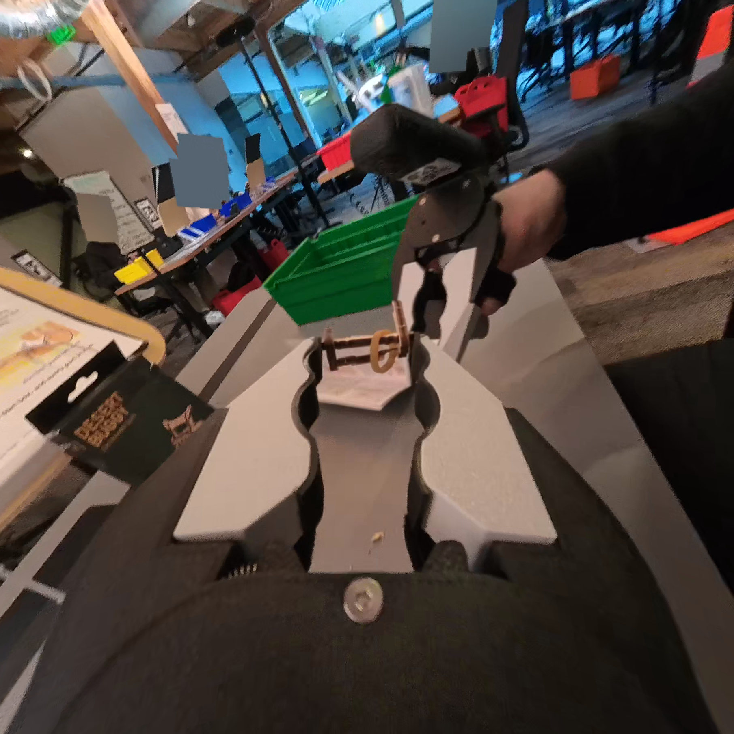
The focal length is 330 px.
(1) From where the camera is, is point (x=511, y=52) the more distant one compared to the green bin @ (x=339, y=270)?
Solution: yes
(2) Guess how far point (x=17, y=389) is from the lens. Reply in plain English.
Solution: The depth is 11.3 inches.
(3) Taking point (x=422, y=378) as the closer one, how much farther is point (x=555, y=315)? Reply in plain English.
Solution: Point (x=555, y=315) sits 10.7 inches further back.
